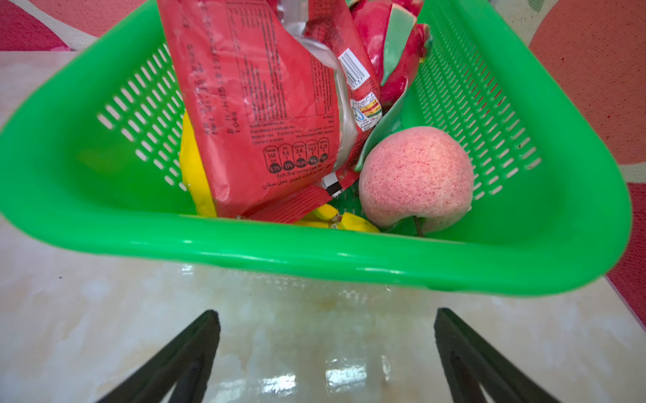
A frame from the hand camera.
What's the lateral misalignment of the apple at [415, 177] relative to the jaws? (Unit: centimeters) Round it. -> right 5 centimeters
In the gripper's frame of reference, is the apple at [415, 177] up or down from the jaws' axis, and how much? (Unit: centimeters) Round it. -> up 4 centimeters
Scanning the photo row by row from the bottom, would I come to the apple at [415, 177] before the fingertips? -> no
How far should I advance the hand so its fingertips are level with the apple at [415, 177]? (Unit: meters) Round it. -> 0.06 meters
